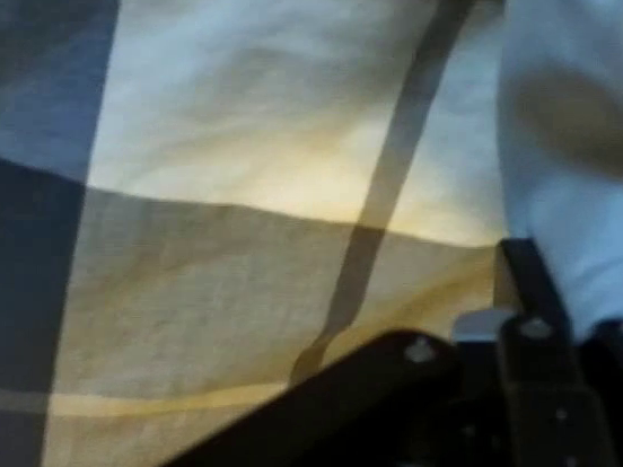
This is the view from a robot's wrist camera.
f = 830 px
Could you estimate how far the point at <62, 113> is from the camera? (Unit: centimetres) About 21.3 centimeters from the camera.
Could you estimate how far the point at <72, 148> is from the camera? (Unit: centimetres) About 21.8 centimeters from the camera.
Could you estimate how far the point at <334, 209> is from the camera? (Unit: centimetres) About 23.1 centimeters from the camera.
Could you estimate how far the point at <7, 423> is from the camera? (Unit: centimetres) About 26.6 centimeters from the camera.
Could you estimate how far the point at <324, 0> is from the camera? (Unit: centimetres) About 19.4 centimeters from the camera.
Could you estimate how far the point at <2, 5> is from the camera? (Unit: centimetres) About 19.8 centimeters from the camera.
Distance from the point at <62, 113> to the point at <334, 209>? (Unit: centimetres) That's roughly 7.5 centimeters.
